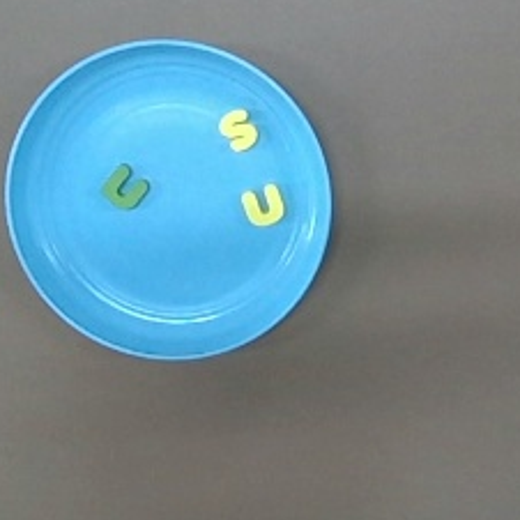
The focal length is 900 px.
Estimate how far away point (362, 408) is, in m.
0.591
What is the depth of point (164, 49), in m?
0.524
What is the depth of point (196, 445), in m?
0.599
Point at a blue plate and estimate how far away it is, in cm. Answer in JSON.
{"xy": [171, 291], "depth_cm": 56.7}
